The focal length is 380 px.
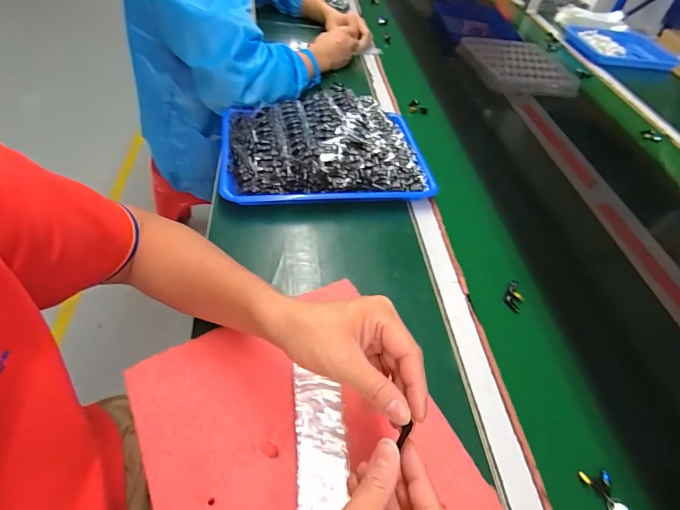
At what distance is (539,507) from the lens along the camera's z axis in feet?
1.15

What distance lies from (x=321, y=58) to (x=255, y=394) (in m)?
0.72

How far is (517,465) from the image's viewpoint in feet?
1.22

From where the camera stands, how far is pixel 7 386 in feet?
0.96

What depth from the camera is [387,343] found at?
0.29 m

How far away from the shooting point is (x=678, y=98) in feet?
3.69

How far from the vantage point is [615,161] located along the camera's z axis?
1242 mm

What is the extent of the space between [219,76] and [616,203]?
0.74m

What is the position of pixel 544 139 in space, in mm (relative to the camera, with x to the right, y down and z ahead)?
(445, -251, 800)

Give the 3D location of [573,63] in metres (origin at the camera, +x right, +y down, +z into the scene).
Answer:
(0.721, -0.592, 1.131)

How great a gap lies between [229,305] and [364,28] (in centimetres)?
85.3

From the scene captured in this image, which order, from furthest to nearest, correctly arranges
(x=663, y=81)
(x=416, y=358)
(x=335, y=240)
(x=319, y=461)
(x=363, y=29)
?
(x=663, y=81) > (x=363, y=29) > (x=335, y=240) > (x=319, y=461) > (x=416, y=358)

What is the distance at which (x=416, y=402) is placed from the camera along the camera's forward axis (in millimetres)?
276

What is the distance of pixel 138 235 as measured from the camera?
15.62 inches

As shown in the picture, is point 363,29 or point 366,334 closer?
point 366,334

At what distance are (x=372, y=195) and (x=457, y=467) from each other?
1.231ft

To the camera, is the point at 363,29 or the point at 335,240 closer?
the point at 335,240

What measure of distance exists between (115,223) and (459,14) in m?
1.37

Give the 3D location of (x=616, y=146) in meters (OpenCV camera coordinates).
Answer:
(0.929, -0.363, 1.222)

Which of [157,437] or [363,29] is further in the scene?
[363,29]

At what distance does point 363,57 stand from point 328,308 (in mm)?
863

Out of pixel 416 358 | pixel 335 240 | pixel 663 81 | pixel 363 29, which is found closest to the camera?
pixel 416 358

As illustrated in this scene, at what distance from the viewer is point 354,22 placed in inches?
35.93
